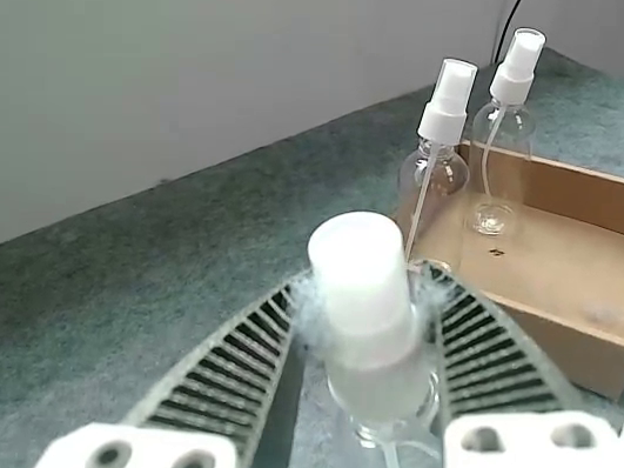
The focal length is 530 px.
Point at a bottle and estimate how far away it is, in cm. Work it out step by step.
Position in the image: (503, 127)
Edge pixels: (473, 127), (532, 135)
Span in pixels = √((532 − 473)² + (135 − 127)²) = 60 px
True span ≈ 4.0 cm
Depth = focal length × true span / span in pixels = 530 × 4.0 / 60 = 35.3 cm
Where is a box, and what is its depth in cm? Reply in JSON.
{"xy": [576, 276], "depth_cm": 35.4}
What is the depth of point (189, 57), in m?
0.424
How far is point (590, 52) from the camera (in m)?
0.787
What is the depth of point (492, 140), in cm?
35.1
